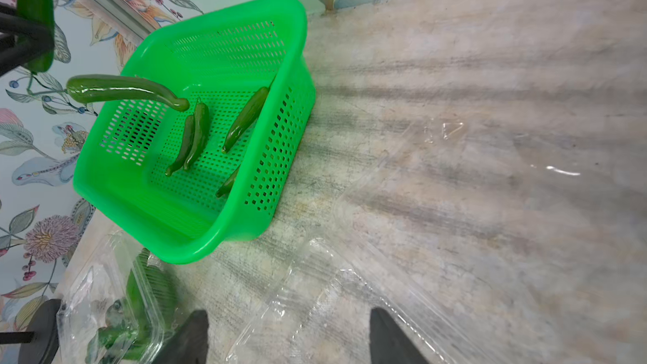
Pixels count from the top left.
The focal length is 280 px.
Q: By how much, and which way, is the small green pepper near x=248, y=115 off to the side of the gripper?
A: With respect to the gripper tips, the lateral displacement of the small green pepper near x=248, y=115 is 5.3 cm to the left.
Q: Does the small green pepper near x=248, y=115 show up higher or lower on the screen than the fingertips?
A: The small green pepper near x=248, y=115 is higher in the image.
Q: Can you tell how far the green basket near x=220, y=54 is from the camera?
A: In this image, the depth of the green basket is roughly 40.4 cm.
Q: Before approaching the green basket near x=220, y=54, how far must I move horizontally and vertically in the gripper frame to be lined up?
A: In the gripper's frame, pointing the fingers straight at the green basket near x=220, y=54 calls for a shift of 10.0 cm to the left and 4.7 cm up.
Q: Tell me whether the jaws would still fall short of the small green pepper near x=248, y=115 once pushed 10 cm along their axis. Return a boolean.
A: true
